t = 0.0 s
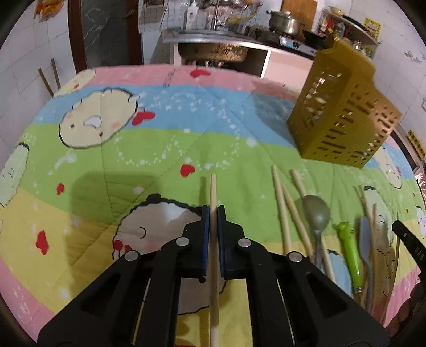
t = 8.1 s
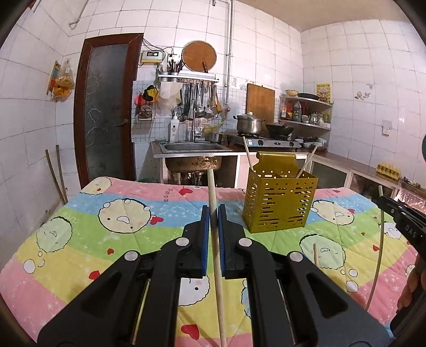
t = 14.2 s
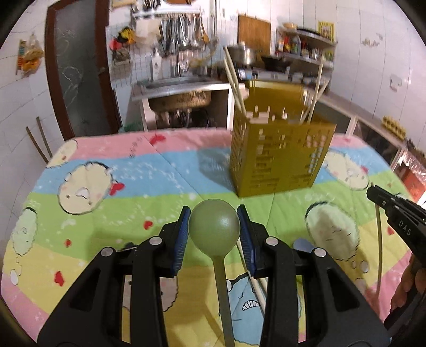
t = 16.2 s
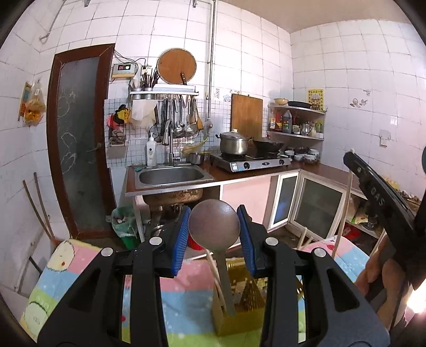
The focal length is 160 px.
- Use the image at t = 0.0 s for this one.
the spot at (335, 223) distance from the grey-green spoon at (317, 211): 3.7 cm
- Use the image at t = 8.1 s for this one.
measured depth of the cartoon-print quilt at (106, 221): 30.4 cm
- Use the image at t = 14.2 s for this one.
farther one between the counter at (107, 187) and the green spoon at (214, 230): The counter
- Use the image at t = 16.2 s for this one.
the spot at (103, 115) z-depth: 111.2 cm
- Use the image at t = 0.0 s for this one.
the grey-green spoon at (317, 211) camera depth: 13.4 cm
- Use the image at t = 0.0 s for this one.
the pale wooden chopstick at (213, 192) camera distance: 13.2 cm
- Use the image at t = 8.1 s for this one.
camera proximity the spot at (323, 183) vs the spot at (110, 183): The spot at (110, 183)
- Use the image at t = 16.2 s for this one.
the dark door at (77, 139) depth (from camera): 106.0 cm
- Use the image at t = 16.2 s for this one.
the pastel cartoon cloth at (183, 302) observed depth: 28.0 cm
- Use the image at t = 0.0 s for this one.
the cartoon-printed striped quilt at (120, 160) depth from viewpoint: 15.3 cm
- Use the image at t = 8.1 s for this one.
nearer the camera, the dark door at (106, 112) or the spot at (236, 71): The dark door at (106, 112)
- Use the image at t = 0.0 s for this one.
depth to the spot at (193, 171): 15.7 cm
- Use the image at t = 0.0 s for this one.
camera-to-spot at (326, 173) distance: 18.0 cm
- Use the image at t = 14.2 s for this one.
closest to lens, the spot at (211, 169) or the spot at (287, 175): The spot at (287, 175)
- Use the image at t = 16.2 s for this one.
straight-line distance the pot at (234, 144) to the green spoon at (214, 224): 123.0 cm
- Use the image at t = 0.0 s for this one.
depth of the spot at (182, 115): 20.2 cm
